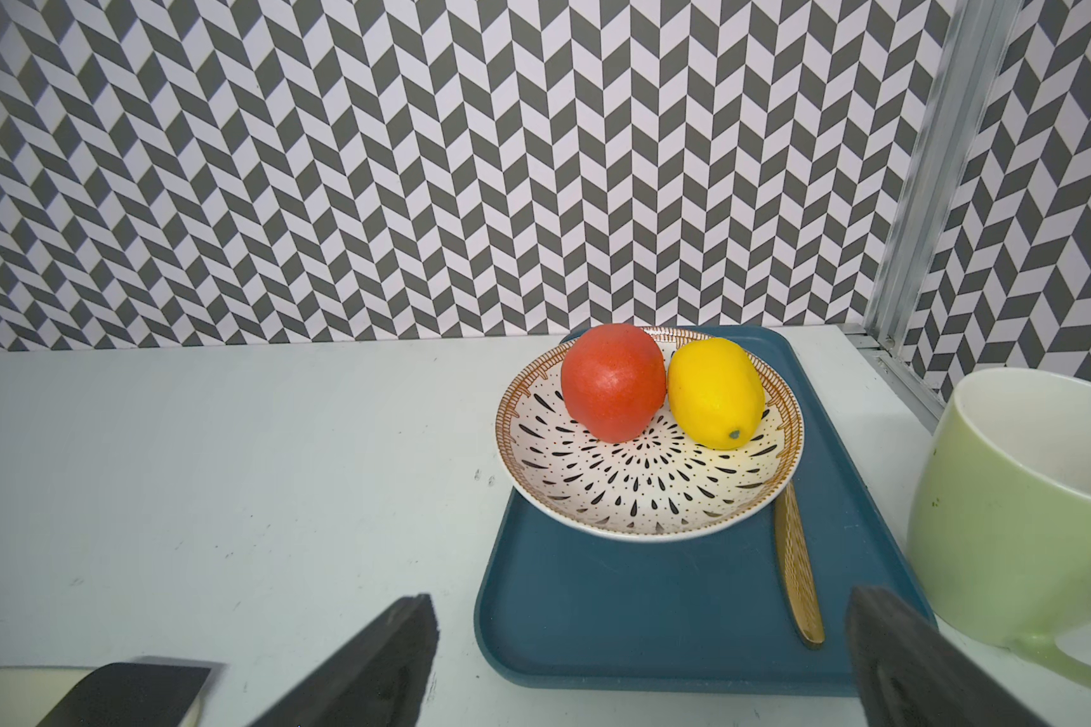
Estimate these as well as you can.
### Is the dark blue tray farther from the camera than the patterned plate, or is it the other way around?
the patterned plate

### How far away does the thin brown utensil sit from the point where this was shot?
~0.220 m

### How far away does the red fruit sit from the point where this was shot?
~0.259 m

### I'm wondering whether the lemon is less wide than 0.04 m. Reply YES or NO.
NO

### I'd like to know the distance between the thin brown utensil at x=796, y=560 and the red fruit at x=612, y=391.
~0.127 m

